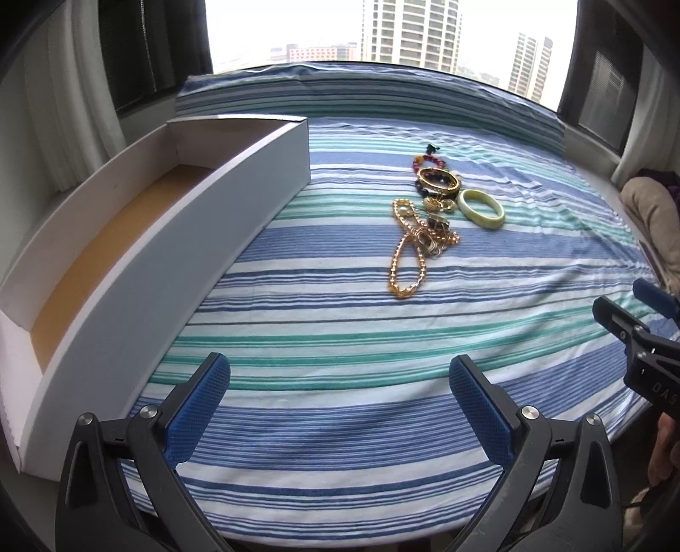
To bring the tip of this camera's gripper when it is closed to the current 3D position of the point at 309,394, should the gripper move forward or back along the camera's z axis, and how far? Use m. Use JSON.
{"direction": "forward", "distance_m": 0.059}

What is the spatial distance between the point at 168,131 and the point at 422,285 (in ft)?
1.652

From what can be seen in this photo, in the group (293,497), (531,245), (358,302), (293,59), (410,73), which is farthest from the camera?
(293,59)

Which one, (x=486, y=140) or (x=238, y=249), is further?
(x=486, y=140)

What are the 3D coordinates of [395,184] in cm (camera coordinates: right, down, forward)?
(8.5, -14.3, 36.2)

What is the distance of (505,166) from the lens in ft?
1.426

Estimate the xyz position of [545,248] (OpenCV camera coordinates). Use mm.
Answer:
(302, -48, 293)

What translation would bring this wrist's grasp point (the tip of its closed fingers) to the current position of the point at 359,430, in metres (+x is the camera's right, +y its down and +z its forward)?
(0.016, 0.076, 0.043)

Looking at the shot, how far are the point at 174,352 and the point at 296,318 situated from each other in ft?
0.402

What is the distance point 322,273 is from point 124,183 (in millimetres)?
399

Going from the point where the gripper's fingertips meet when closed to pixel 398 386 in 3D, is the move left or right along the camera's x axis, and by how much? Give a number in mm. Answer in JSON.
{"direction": "right", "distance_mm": 48}

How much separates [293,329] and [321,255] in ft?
0.291

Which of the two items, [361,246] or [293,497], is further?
[361,246]

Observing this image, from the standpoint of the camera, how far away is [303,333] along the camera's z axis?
0.728 feet

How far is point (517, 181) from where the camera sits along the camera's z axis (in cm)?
40.0

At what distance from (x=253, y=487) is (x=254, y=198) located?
26.8 cm

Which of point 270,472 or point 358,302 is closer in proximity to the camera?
point 270,472

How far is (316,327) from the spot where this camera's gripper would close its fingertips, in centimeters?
9.7

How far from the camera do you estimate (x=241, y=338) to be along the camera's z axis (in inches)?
8.53

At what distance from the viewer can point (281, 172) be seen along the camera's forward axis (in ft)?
0.941

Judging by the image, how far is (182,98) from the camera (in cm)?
47.8

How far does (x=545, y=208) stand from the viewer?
1.175 ft

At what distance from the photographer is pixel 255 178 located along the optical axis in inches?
9.70

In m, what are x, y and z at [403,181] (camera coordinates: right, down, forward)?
(0.098, -0.150, 0.367)

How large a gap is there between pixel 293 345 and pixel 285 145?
0.714ft

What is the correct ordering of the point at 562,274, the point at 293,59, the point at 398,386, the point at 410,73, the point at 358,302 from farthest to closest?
the point at 293,59
the point at 410,73
the point at 562,274
the point at 358,302
the point at 398,386

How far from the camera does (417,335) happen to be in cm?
22.2
